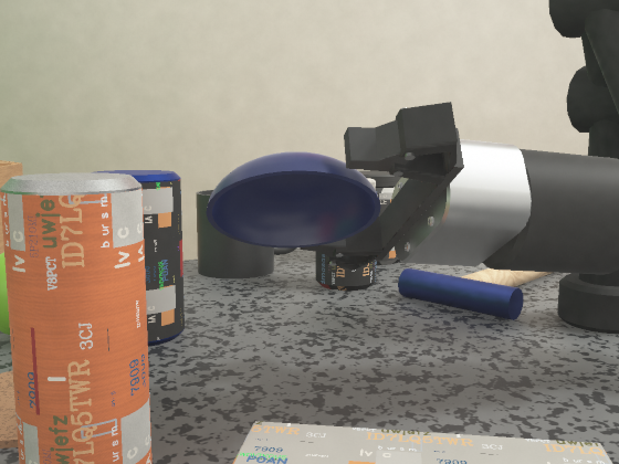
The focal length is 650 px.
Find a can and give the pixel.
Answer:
(79, 334)

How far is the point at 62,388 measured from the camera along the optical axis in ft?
0.816

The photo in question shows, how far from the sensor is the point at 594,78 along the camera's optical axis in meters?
0.485

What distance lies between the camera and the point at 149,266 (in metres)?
0.452

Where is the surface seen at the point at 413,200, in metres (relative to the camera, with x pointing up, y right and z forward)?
(0.017, 0.056, 0.346)

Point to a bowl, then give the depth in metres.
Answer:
[293, 201], 0.368 metres

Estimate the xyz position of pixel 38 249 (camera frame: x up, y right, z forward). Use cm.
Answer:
(-0.6, -10.0, 24.1)

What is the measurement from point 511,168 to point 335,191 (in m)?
0.094

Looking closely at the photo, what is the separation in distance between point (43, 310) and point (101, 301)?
0.021 m

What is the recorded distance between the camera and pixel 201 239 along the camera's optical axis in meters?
0.684

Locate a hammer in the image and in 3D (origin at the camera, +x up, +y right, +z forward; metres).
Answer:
(470, 290), at (-0.049, 0.136, 0.546)

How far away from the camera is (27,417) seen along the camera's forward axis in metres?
0.255

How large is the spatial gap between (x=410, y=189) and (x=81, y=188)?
178 millimetres

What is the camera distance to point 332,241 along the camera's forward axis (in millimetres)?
373

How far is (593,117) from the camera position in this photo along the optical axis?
49.4cm

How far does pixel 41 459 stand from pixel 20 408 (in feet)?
0.070

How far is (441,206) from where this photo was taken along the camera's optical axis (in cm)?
32.6
